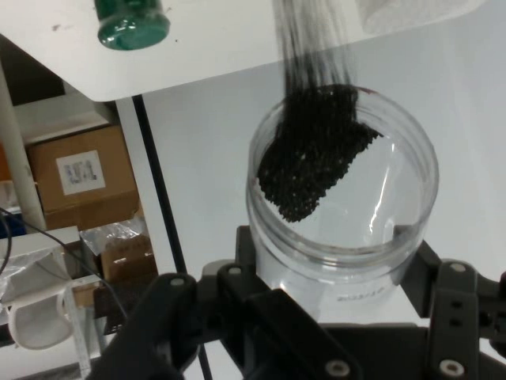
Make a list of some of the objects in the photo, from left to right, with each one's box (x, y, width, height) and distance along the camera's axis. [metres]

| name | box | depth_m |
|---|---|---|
| brown cardboard box | [28, 126, 110, 104] | 1.173 |
| brown cardboard box | [73, 282, 27, 25] | 2.007 |
| clear plastic bag | [80, 218, 69, 38] | 1.344 |
| green glass bottle | [95, 0, 75, 51] | 0.234 |
| brown cardboard box | [100, 235, 57, 48] | 1.606 |

